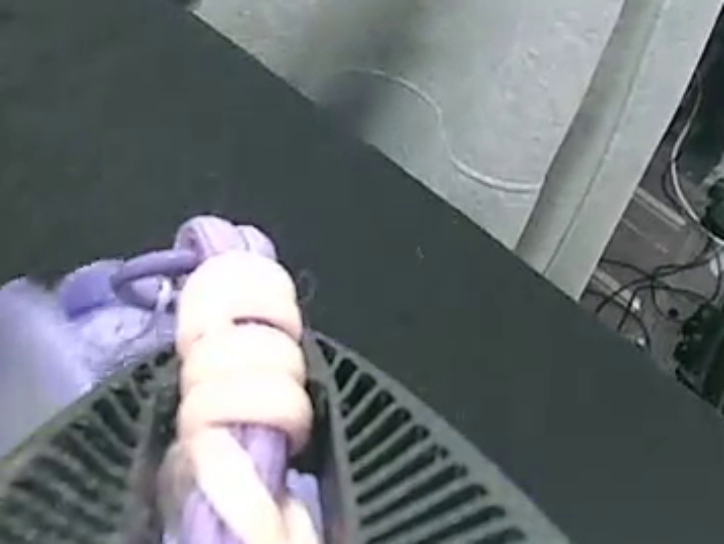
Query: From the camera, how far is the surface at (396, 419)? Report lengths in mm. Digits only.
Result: 115
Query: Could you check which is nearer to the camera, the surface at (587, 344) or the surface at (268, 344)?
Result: surface at (268, 344)
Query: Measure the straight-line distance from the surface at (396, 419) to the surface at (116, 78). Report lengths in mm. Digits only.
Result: 408
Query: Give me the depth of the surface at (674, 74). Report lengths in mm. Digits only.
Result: 738
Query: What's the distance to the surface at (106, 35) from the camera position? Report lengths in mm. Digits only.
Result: 495
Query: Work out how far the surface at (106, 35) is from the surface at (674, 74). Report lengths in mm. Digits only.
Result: 459
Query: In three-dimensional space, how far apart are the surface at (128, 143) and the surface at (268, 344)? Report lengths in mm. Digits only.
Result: 359
